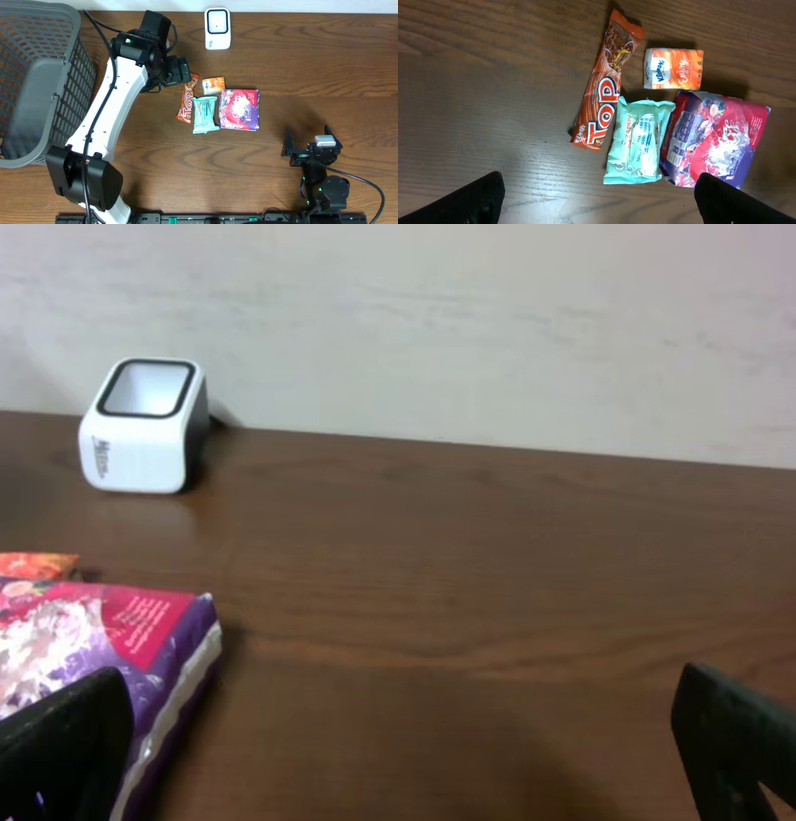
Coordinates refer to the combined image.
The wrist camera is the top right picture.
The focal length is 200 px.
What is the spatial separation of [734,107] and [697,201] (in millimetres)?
208

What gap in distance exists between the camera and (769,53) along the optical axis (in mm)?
310

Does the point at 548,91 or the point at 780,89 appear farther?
the point at 780,89

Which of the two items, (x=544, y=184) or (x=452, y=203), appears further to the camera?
(x=544, y=184)

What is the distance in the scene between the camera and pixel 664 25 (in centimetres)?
26.8

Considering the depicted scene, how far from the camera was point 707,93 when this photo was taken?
0.866 ft

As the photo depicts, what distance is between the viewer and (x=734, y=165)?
0.892 feet

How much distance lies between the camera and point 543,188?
29.1 centimetres

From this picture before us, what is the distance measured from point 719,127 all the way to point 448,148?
34.2cm

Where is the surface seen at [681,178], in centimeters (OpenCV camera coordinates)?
(11.0, 8.8, 26.5)

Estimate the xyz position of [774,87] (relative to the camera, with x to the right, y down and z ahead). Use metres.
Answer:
(0.290, -0.041, 0.328)

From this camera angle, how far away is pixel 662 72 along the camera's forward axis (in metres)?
0.25

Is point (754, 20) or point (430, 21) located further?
point (754, 20)

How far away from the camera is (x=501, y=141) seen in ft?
0.86

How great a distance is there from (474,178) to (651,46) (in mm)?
296

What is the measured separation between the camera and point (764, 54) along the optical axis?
0.31 meters

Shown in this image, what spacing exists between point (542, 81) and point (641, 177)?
189mm
